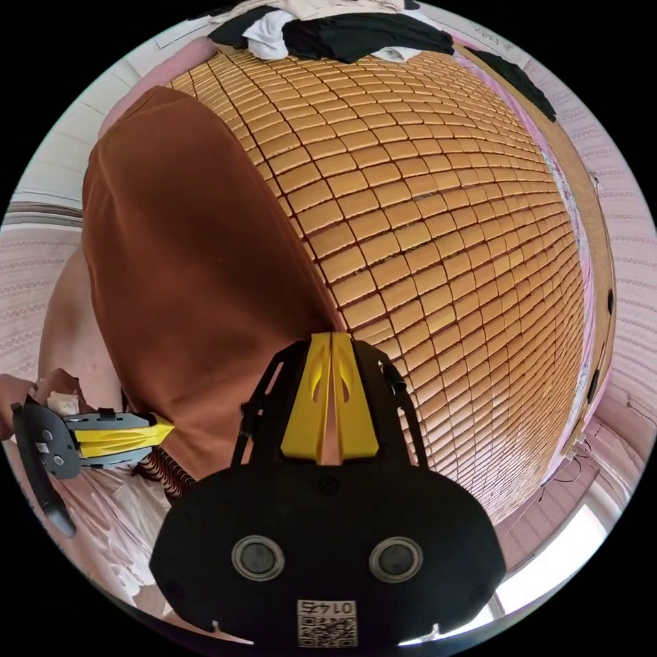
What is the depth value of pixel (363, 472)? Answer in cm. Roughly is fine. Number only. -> 5
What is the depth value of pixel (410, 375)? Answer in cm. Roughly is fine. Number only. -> 19
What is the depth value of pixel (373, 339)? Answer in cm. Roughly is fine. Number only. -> 18
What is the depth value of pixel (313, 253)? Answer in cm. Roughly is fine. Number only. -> 15
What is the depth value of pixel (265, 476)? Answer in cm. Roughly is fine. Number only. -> 5
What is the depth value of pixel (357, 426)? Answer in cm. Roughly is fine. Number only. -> 7
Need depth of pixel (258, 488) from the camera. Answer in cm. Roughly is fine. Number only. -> 4
